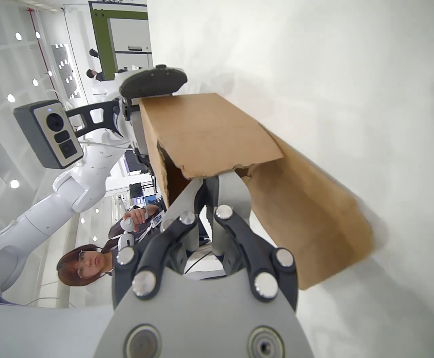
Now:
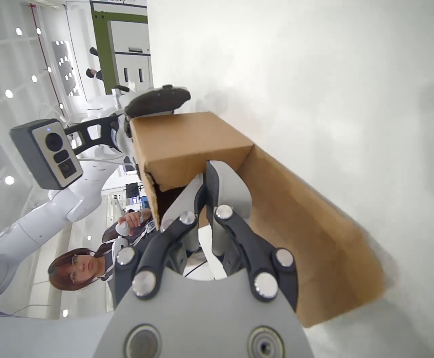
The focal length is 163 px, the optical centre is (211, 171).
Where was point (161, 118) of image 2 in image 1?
[168, 95]
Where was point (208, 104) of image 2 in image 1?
[213, 87]
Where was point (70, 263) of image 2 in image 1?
[76, 259]
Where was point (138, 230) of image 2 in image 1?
[143, 226]
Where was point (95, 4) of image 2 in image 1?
[93, 4]
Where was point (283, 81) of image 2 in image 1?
[282, 44]
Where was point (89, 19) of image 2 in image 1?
[88, 20]
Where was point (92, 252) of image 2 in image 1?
[99, 248]
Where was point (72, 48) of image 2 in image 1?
[72, 51]
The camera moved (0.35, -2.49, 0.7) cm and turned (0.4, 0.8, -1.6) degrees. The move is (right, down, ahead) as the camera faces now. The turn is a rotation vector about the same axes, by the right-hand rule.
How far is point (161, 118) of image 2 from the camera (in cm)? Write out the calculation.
In image 1: (168, 95)
Lens distortion: small
With the camera's turn undone = (168, 95) rotated by (-0.4, -0.8, 1.6) degrees = (168, 95)
Shift in y = 95 - 118 = -23 px
Pixels from centre = 95 - 171 = -76 px
Depth = (focal length * move down - pixels from centre * move ahead) / shift = (163 * (-2.49) - (-76) * 0.7) / (-23) = (-405.87 - (-53.2)) / (-23) = -352.67 / (-23) = 15.3 cm
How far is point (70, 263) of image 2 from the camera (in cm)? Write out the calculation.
In image 1: (76, 259)
Lens distortion: too large to triangulate
Estimated depth ~ 73.5 cm
